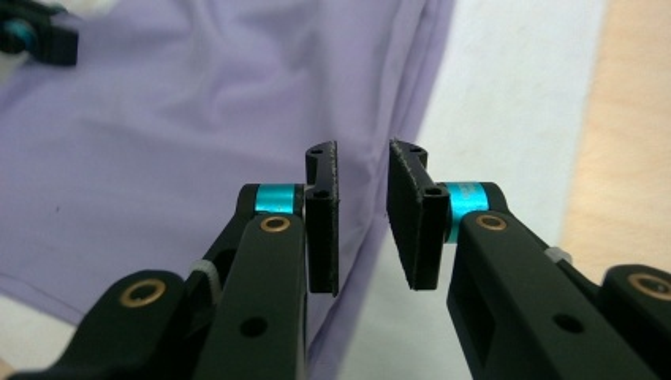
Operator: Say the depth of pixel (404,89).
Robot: 0.178 m
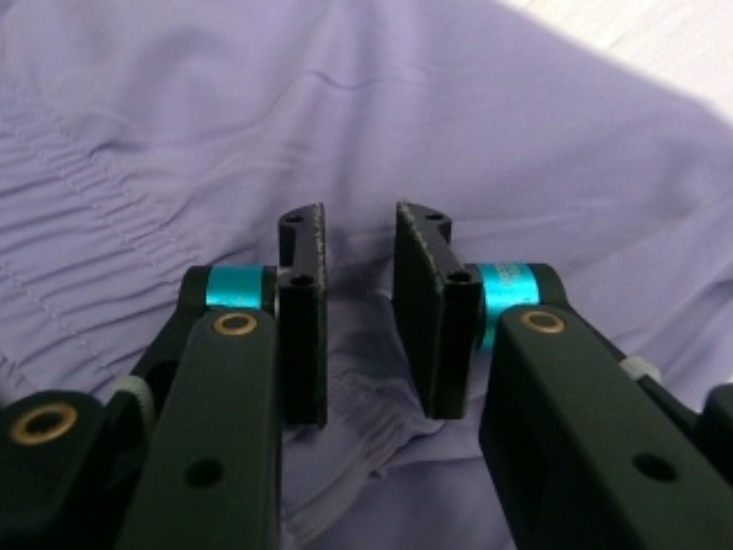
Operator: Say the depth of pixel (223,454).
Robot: 0.050 m
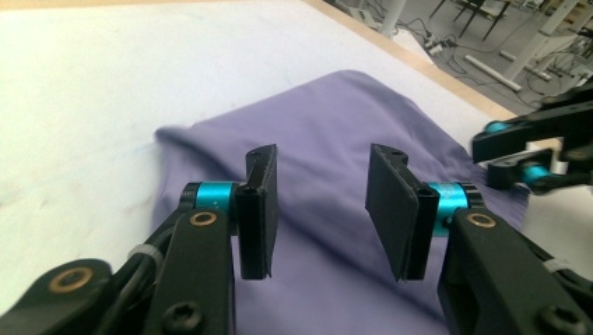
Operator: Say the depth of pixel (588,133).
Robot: 0.196 m
